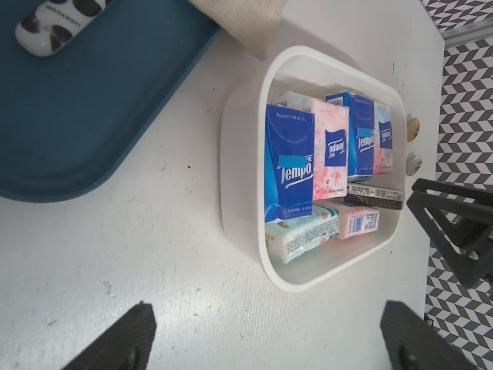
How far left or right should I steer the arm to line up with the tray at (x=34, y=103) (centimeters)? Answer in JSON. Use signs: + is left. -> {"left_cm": 11.2}
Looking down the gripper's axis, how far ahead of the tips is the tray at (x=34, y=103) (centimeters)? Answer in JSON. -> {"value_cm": 6.5}
